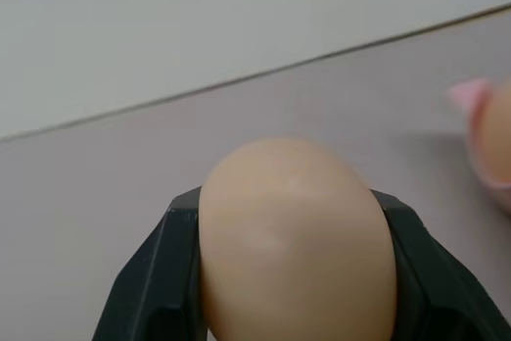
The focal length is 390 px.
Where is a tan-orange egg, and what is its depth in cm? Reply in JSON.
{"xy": [298, 259], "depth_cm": 6.3}
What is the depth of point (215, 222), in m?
0.07
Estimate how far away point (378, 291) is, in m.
0.06
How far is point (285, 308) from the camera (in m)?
0.06
